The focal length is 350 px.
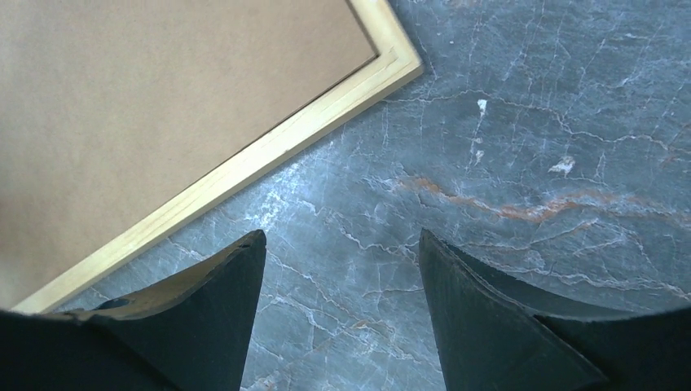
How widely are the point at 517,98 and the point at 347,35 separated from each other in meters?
0.09

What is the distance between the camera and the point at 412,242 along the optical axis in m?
0.19

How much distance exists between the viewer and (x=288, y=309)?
8.64 inches

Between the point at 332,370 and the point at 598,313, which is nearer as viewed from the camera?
the point at 598,313

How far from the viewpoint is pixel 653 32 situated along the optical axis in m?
0.15

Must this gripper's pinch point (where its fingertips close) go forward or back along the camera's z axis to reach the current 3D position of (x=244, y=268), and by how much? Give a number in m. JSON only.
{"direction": "back", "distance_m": 0.031}

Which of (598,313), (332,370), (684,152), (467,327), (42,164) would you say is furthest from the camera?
(42,164)

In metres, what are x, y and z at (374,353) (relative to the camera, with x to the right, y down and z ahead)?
(0.018, 0.091, 0.204)

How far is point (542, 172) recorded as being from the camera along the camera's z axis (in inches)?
6.67

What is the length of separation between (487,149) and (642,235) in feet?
0.26

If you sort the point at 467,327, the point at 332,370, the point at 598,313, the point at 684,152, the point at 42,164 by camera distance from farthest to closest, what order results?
the point at 42,164 → the point at 332,370 → the point at 684,152 → the point at 467,327 → the point at 598,313

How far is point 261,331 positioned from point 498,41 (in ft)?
0.71

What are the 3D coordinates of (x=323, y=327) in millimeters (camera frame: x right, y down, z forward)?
(-13, 79, 213)

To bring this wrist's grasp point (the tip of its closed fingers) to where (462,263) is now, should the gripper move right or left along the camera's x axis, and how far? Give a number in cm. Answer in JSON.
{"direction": "right", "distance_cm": 3.6}

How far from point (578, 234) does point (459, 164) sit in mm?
64

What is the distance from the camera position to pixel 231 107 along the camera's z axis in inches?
8.45

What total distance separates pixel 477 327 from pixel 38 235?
0.34 metres

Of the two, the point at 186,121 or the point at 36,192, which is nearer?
the point at 186,121

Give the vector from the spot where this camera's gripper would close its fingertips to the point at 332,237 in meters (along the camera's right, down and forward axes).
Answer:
(-0.005, 0.007, 0.057)

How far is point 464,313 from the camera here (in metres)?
0.09

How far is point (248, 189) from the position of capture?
22.2cm

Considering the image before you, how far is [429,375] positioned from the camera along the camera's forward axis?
195 millimetres

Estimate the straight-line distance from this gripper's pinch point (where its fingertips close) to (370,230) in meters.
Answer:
0.05

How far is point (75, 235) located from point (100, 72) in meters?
0.12

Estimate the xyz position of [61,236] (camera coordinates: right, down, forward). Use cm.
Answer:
(-22.4, 3.1, 27.6)

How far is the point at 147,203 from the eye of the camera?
24.3cm

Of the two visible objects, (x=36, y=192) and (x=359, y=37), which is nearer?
(x=359, y=37)
